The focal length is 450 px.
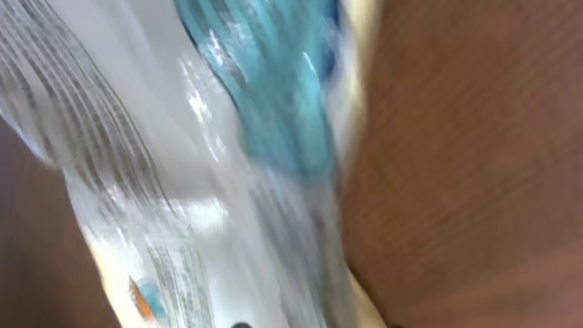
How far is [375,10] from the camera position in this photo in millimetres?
113

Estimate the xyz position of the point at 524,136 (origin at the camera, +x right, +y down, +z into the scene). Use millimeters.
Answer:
(58, -7, 110)

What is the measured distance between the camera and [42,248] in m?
0.233

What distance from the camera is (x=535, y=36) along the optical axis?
10.0cm

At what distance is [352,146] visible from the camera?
0.132 meters

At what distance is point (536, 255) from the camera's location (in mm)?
120

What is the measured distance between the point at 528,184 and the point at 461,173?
0.056 ft

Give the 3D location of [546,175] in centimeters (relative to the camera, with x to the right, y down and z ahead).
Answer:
(6.5, 0.3, 11.1)

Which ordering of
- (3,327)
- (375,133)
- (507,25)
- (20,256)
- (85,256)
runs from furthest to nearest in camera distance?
(3,327) → (20,256) → (85,256) → (375,133) → (507,25)

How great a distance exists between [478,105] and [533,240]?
0.041 metres

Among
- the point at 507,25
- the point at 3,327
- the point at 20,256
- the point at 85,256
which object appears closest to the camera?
the point at 507,25

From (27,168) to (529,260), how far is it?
0.681 ft

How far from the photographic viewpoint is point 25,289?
0.261 metres

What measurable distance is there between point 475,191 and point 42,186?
18.6 cm

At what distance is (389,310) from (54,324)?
0.210 m

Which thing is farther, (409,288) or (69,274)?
(69,274)

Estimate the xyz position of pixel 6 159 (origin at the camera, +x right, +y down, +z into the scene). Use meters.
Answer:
(-0.131, -0.002, 0.213)

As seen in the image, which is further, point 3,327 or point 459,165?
point 3,327

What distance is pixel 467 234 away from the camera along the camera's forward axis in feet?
0.417

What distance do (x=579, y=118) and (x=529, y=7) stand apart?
0.094 ft

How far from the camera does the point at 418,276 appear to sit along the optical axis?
0.140 metres

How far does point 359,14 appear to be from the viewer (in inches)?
4.54

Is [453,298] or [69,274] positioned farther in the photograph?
[69,274]
